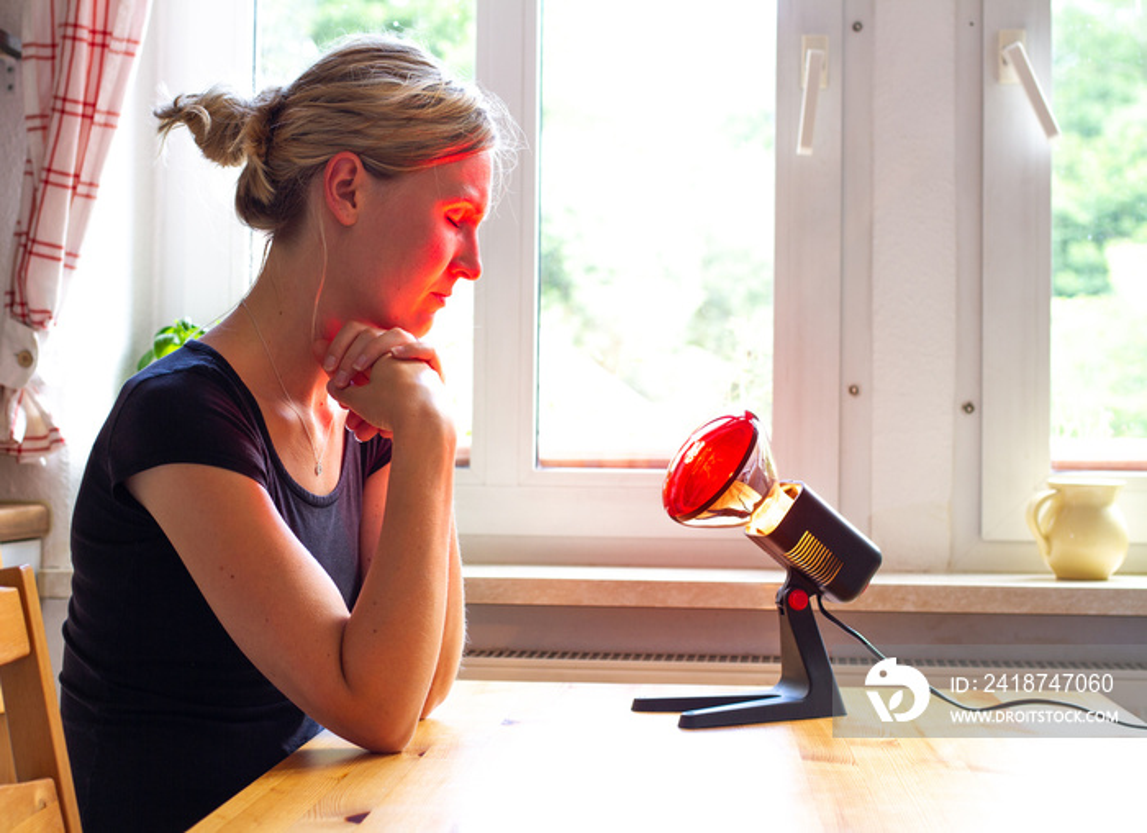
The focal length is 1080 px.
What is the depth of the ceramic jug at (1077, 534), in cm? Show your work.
Edges: (1026, 523), (1125, 523)
Actual size: about 16.5 cm
Size in the image = 1125 - 1026 = 99 px
Distance from the camera = focal length * actual size / size in the image = 1080 * 16.5 / 99 = 180.0 cm
